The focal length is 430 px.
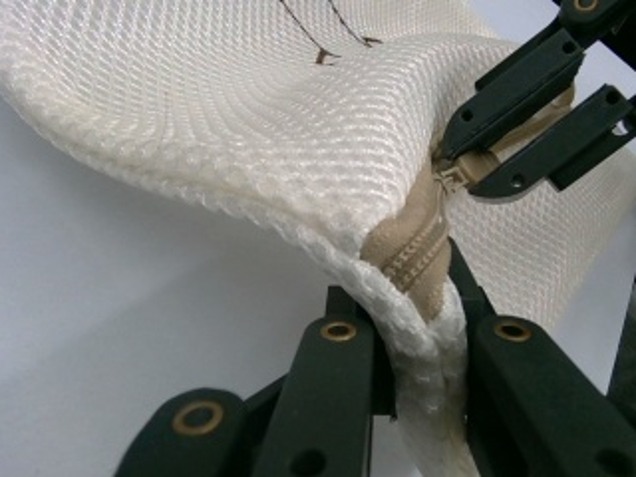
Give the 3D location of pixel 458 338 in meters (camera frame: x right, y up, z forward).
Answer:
(0.023, -0.017, 0.070)

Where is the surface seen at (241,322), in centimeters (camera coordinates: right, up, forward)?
(-2.0, -2.3, 11.9)

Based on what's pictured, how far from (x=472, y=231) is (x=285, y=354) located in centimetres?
8.8

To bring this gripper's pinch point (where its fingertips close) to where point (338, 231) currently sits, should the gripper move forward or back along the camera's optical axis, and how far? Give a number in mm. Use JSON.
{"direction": "back", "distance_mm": 39}

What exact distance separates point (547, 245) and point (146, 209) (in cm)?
15.5

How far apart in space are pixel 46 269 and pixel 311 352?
0.079 metres

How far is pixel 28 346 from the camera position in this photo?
0.098 m

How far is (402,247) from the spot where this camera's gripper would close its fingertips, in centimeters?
3.9

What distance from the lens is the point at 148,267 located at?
0.119 metres

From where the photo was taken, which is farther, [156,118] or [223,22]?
[223,22]

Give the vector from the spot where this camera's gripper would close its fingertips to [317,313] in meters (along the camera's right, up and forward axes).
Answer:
(-0.020, -0.013, 0.008)

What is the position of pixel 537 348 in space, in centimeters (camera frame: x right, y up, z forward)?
(3.1, -1.6, 5.9)

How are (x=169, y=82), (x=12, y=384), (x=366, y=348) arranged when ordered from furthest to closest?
(x=169, y=82)
(x=12, y=384)
(x=366, y=348)

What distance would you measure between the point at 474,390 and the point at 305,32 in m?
0.176

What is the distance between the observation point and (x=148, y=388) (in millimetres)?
102

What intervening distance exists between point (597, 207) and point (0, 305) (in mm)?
239

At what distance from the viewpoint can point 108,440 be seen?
0.311 feet

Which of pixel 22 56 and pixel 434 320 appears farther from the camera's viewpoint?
pixel 22 56

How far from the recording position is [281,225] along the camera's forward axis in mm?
78

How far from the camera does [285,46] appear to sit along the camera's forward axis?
0.184 meters

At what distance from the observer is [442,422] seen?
73 mm

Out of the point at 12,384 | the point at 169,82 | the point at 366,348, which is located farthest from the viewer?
the point at 169,82

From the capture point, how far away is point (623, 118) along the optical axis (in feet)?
0.311

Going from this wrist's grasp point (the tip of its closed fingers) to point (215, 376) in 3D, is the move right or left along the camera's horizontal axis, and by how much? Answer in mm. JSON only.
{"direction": "left", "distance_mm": 45}

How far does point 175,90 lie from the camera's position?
0.135m

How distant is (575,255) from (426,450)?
0.146 meters

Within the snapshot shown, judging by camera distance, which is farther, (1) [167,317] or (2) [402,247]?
(1) [167,317]
